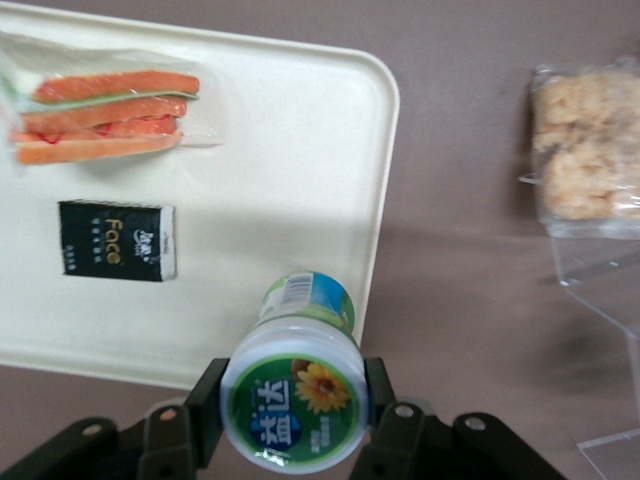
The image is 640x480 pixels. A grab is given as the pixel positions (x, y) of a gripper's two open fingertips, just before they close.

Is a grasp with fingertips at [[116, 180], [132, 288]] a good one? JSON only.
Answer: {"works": false, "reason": "blocked"}

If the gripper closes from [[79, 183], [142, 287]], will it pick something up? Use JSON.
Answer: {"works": true}

